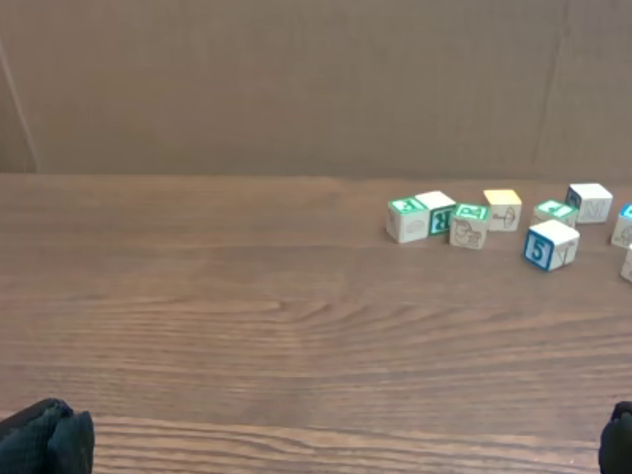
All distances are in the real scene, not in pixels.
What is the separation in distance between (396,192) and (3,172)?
539 mm

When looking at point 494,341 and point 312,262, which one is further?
point 312,262

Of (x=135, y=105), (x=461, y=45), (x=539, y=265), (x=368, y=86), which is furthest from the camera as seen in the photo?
(x=135, y=105)

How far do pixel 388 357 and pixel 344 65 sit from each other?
0.351 meters

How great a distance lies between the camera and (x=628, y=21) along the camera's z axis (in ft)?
1.659

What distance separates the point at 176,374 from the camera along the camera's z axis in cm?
33.9

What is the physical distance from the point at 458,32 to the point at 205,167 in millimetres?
338

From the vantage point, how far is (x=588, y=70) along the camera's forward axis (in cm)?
53.3

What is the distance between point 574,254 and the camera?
0.448 meters

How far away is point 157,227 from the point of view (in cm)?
52.1

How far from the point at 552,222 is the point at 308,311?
8.84 inches

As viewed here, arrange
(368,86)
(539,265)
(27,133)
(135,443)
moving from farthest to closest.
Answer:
(27,133) > (368,86) > (539,265) > (135,443)

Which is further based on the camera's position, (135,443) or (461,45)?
(461,45)

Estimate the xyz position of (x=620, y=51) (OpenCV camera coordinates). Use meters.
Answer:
(0.312, -0.190, 0.519)

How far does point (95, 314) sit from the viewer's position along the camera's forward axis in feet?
1.307

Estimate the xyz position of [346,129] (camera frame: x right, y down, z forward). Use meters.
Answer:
(0.035, -0.126, 0.606)

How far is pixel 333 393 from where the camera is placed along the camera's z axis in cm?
31.8

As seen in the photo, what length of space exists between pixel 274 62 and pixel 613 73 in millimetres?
361

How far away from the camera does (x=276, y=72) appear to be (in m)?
0.585

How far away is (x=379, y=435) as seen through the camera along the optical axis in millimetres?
290

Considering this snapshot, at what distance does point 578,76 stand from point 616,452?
0.548m

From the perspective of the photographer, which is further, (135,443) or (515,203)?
(515,203)

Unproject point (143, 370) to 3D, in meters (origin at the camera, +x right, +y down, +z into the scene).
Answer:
(-0.115, 0.089, 0.343)
